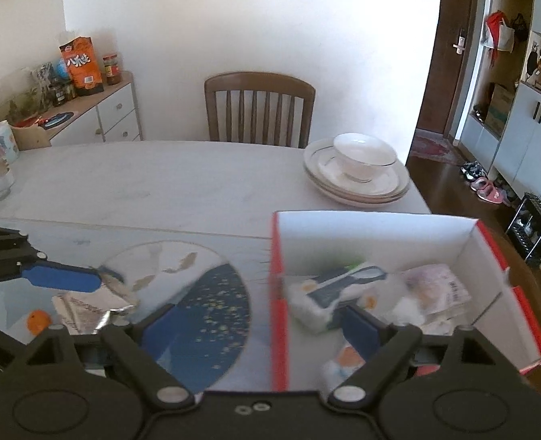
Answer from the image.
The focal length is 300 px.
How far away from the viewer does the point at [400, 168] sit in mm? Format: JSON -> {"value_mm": 540}
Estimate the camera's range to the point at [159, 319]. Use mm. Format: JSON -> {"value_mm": 112}
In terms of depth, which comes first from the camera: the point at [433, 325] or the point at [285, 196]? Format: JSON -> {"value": "point at [433, 325]"}
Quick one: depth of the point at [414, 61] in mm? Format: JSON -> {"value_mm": 1031}
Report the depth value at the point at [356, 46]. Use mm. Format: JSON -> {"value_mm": 1032}
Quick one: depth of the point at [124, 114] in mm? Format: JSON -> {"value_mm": 1153}
